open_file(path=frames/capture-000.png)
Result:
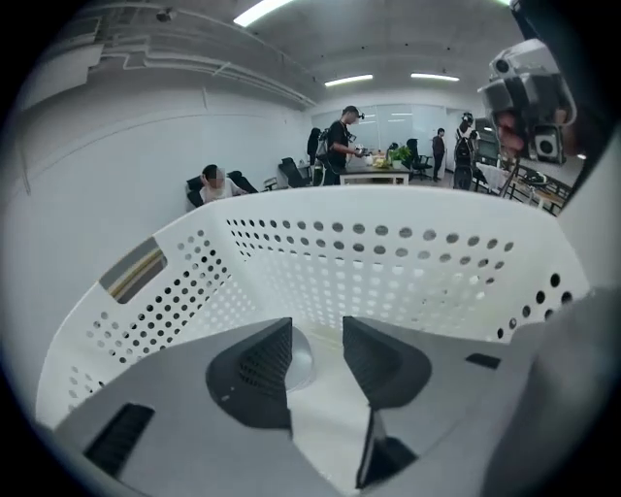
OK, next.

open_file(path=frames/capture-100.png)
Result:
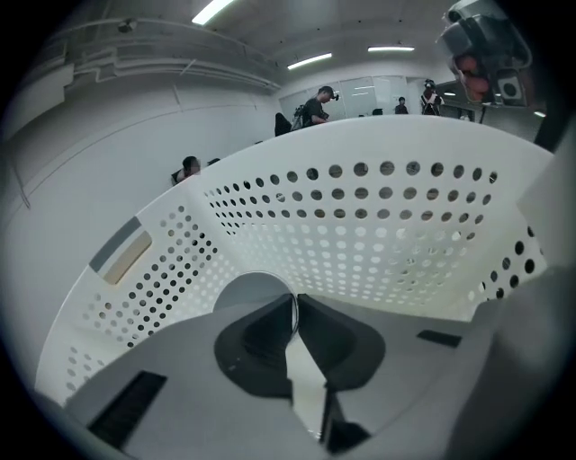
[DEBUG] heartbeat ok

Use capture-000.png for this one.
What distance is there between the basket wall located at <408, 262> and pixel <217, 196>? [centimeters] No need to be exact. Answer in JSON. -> {"answer_cm": 210}
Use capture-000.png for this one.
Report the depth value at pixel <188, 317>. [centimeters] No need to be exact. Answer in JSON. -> {"answer_cm": 15}
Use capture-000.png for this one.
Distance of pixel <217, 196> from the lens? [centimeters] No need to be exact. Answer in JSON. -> {"answer_cm": 162}
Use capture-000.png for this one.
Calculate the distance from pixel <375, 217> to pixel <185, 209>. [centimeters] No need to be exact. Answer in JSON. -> {"answer_cm": 244}
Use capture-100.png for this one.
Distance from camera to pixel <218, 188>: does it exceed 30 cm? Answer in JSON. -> {"answer": false}
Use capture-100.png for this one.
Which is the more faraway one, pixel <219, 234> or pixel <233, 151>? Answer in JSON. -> {"answer": "pixel <233, 151>"}
